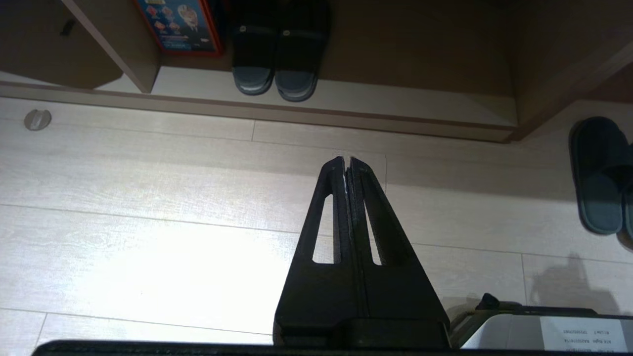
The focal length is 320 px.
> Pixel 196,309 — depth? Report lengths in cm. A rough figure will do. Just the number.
62
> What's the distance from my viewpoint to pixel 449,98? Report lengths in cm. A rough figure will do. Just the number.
69
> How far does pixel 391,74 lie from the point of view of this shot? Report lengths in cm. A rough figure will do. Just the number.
70
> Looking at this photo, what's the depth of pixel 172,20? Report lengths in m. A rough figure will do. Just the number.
0.62
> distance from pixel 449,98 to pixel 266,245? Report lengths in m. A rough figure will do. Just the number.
0.50
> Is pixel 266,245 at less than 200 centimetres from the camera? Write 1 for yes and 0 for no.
1
